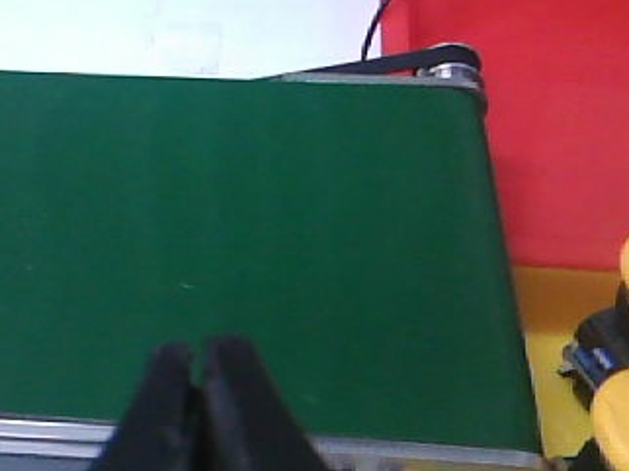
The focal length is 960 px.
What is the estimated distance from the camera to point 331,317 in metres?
0.31

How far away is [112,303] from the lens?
0.31 m

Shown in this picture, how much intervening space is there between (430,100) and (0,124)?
16.3 cm

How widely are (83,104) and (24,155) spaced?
1.27 inches

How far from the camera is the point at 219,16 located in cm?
50.3

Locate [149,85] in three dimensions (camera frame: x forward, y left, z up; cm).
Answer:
(36.5, 6.4, 5.8)

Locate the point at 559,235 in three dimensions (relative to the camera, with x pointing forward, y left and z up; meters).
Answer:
(0.423, -0.102, 0.001)

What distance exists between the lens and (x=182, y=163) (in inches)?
13.54

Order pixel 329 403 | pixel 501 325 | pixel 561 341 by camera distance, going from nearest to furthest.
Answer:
pixel 329 403 < pixel 501 325 < pixel 561 341

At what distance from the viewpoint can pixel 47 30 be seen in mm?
485

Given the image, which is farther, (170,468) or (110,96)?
(110,96)

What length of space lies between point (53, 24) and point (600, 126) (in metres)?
0.28

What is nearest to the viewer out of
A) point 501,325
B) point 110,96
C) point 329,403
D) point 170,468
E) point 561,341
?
point 170,468

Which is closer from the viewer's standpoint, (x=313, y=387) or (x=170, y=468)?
(x=170, y=468)

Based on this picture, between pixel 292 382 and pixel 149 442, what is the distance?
20.8 cm

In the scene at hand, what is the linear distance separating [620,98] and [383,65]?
14.7 cm

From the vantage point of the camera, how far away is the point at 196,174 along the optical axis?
34.1 centimetres

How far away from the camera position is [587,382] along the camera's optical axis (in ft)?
1.19

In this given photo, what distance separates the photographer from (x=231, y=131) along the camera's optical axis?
1.163 ft

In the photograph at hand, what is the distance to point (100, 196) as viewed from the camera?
332 millimetres

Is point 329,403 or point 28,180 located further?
point 28,180

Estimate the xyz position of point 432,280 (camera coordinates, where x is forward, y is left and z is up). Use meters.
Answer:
(0.321, -0.038, -0.014)

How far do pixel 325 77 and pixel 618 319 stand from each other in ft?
0.44
